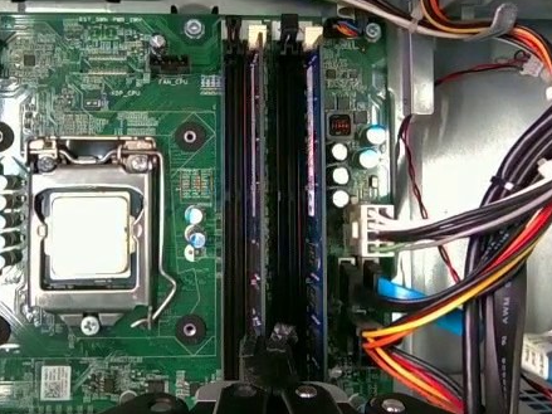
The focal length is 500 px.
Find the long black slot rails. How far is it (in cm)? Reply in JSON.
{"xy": [237, 207], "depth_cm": 19.4}
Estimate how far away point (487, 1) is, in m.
0.19
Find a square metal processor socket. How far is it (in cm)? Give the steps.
Location: (92, 237)
Opposite edges: (87, 193), (87, 278)
Size in pixels = 278 - 193 = 85 px
Real size ~ 3.2 cm
Depth = focal length * real size / size in pixels = 500 * 3.2 / 85 = 18.8 cm
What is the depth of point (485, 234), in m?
0.16
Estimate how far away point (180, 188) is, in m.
0.20
